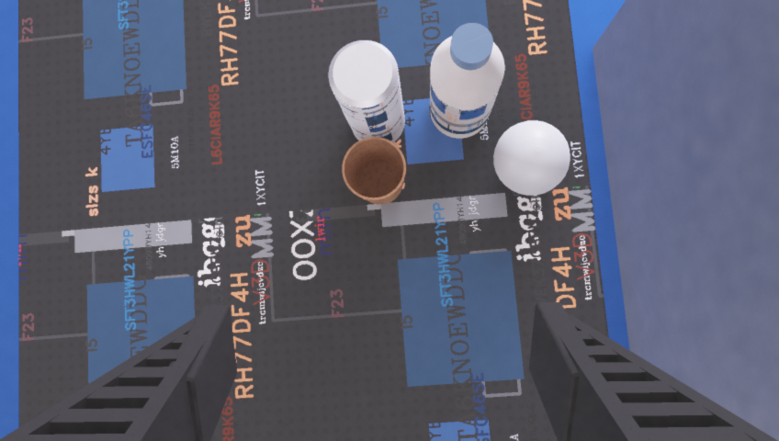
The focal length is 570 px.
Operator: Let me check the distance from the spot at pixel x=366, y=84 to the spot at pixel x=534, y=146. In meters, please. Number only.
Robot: 0.154
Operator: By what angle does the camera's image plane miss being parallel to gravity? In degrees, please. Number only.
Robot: 83
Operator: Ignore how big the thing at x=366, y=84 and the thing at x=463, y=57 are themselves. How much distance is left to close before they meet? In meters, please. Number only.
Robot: 0.025
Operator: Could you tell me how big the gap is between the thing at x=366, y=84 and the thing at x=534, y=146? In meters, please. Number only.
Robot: 0.089
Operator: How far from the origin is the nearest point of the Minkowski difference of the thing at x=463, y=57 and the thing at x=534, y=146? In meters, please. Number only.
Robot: 0.021
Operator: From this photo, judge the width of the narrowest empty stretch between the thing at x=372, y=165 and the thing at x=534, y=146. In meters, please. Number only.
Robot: 0.081
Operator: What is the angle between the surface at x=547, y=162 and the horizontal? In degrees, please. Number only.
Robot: 24
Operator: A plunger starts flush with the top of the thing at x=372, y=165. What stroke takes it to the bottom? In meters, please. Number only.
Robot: 0.064
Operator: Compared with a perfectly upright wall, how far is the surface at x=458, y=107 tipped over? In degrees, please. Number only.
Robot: 0
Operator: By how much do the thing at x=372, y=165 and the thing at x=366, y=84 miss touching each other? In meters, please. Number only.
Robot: 0.006
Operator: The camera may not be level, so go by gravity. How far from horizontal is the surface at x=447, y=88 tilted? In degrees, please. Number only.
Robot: 62
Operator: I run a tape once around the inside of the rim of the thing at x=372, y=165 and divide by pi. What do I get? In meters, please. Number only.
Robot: 0.051
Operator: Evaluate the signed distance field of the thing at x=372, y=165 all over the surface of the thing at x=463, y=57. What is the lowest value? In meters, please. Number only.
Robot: 0.049
